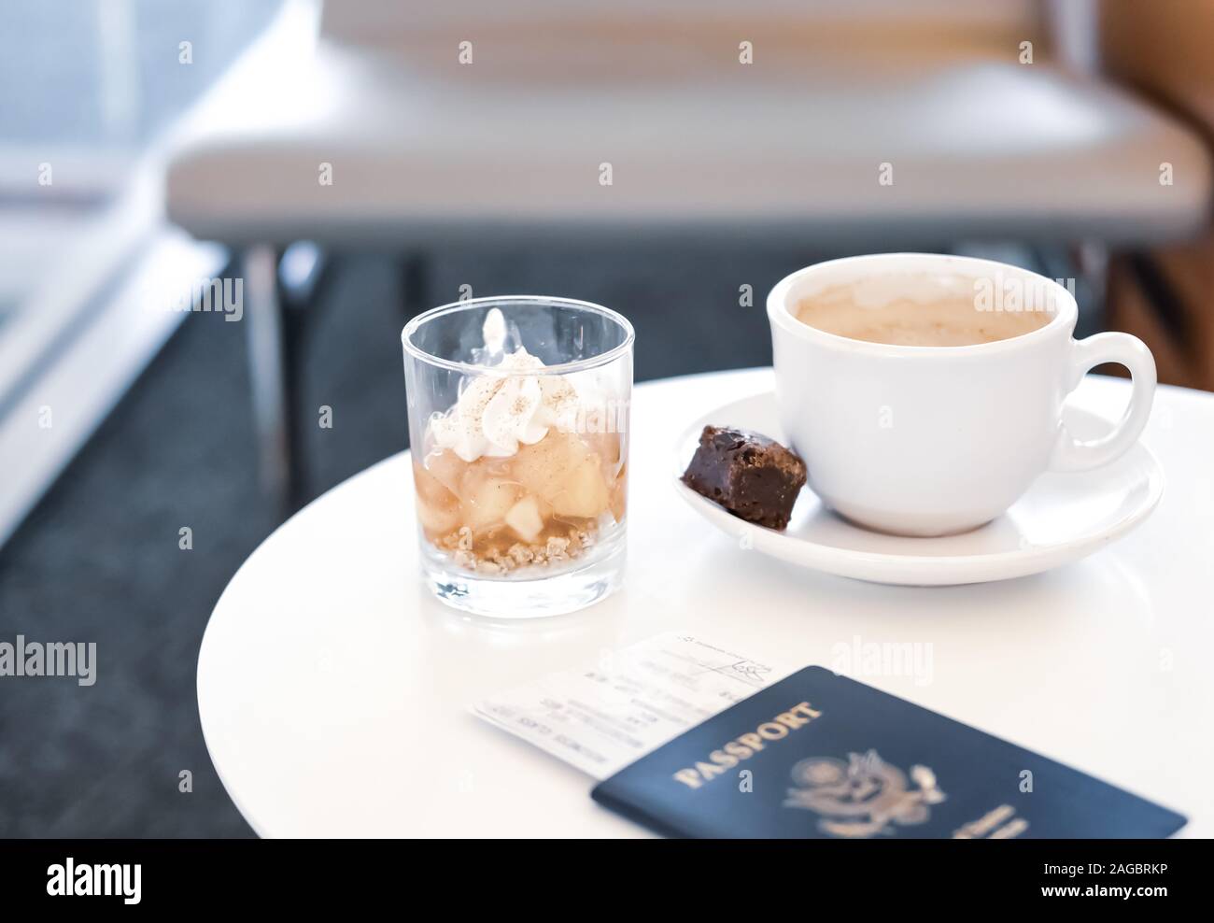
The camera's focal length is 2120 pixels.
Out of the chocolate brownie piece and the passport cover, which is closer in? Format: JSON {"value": "passport cover"}
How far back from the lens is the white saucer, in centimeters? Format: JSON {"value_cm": 58.3}
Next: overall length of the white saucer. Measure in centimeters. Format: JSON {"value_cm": 13.4}
